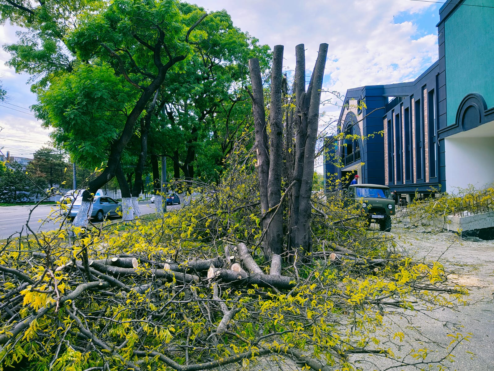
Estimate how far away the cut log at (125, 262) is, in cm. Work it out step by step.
Endpoints: (110, 263), (137, 263)
Actual span ~ 33.2 cm
Span in pixels = 137 - 110 = 27 px
Focal length ~ 290 px
Depth = focal length * actual span / span in pixels = 290 * 33.2 / 27 = 356.6 cm
